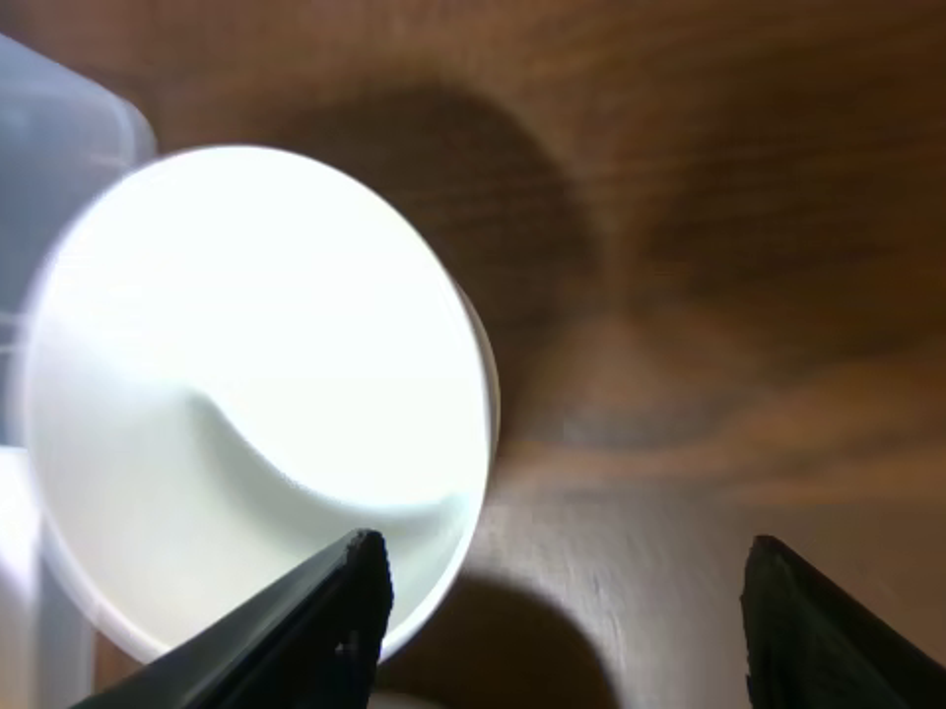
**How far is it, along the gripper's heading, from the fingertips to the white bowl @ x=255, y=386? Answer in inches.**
3.7 in in the pointing direction.

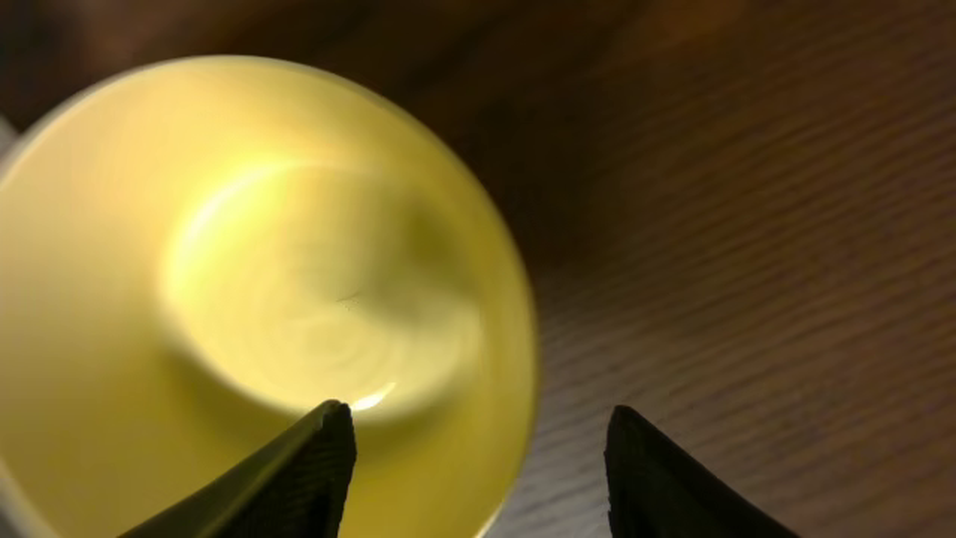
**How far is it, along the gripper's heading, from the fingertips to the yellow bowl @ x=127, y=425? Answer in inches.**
0.8 in in the pointing direction.

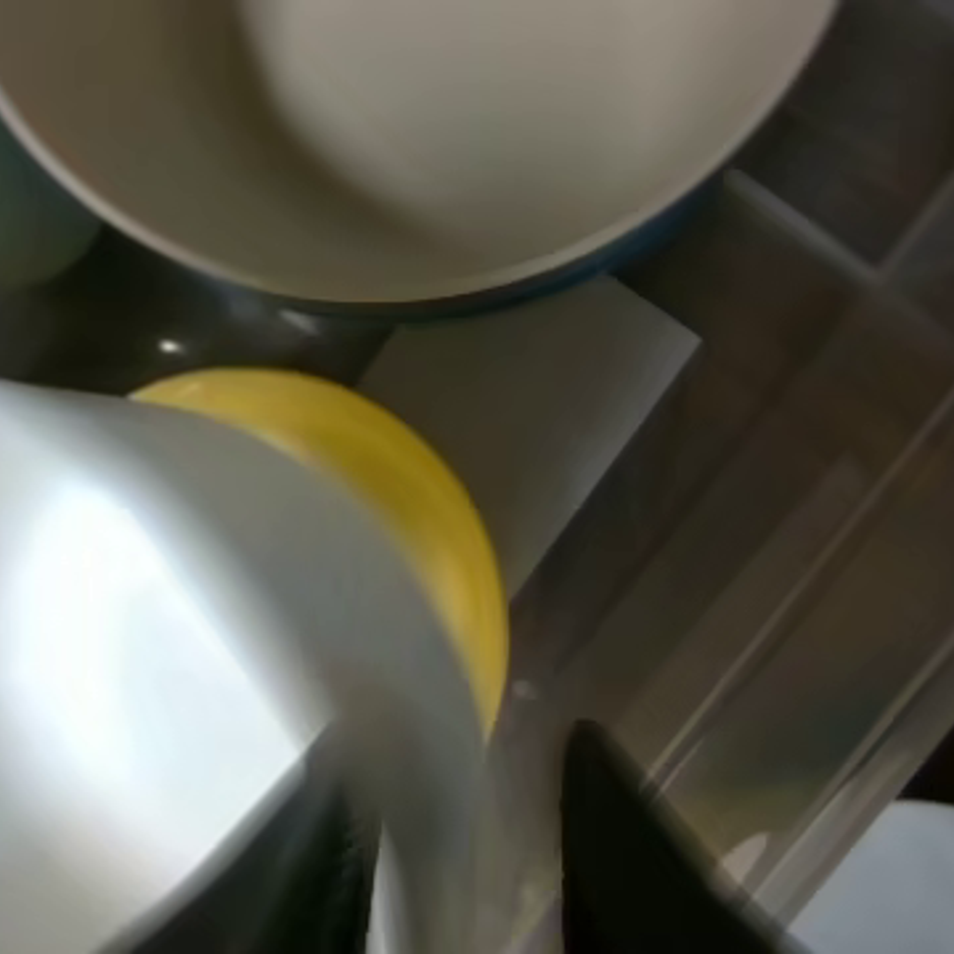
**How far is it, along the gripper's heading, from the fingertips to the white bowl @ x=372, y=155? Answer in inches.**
6.7 in in the pointing direction.

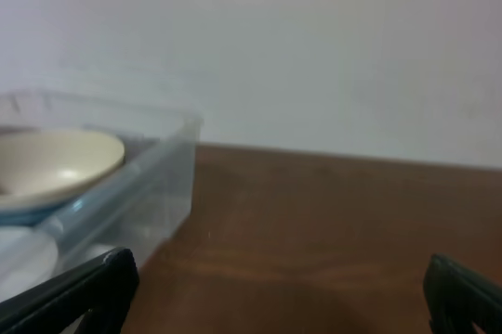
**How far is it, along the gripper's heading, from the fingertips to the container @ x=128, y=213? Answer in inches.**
6.1 in in the pointing direction.

